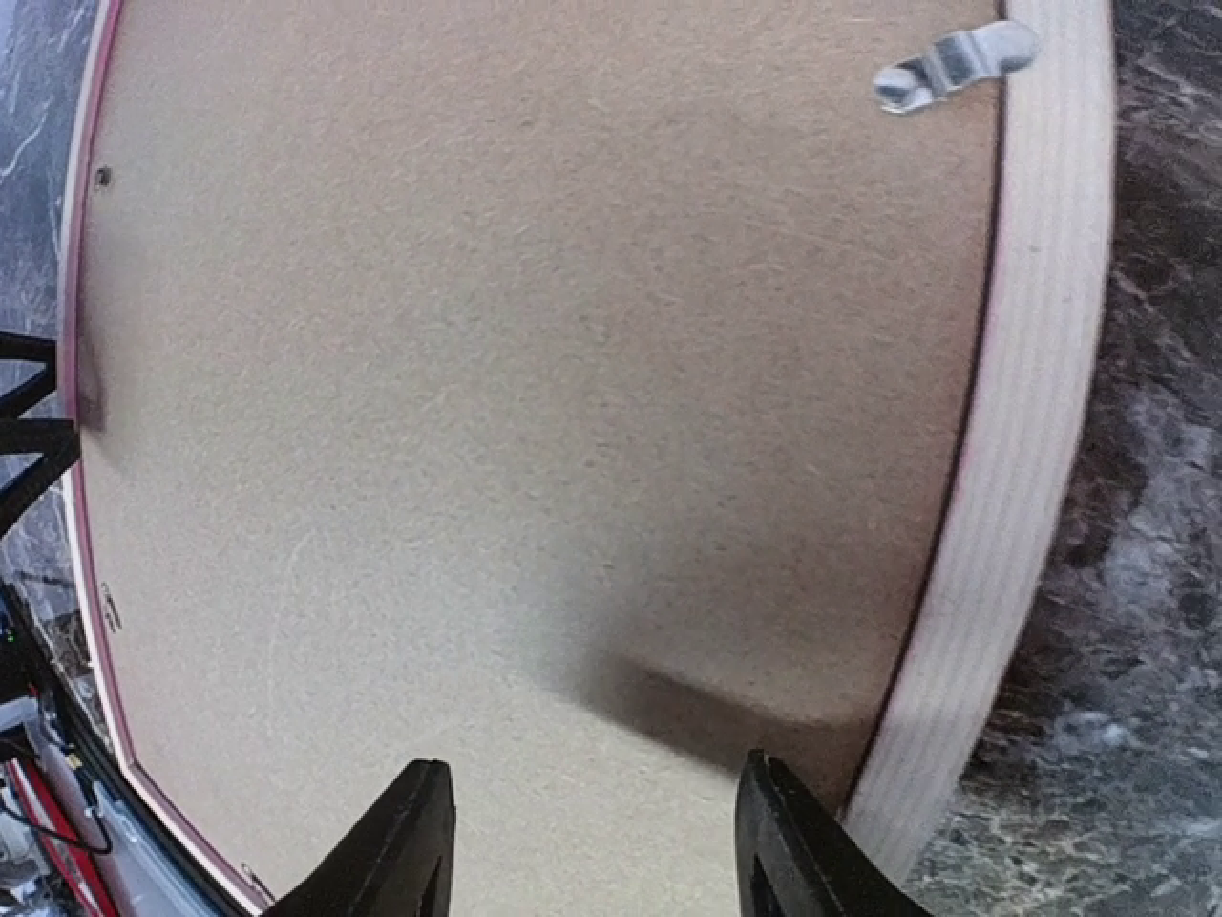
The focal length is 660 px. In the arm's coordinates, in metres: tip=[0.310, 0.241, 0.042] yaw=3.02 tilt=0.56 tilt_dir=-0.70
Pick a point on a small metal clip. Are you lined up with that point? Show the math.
Small metal clip: at (986, 52)
Where the gripper would land: (642, 740)
Offset right in the image ≈ 0.053 m
Offset up in the image ≈ 0.108 m
Image right, in the arm's axes = (cos(yaw), sin(yaw)) = (cos(3.02), sin(3.02)) = (-0.993, 0.121)
Image up, in the arm's axes = (-sin(yaw), cos(yaw)) = (-0.121, -0.993)
Move = offset right * image right + offset up * image up = 0.053 * (-0.993, 0.121) + 0.108 * (-0.121, -0.993) = (-0.066, -0.101) m
Target = tip + move = (0.310, 0.241) + (-0.066, -0.101) = (0.244, 0.140) m
Length of the move = sqrt((-0.066)^2 + (-0.101)^2) = 0.121 m
Lined up (within 0.02 m)? 0.121 >= 0.02, so no
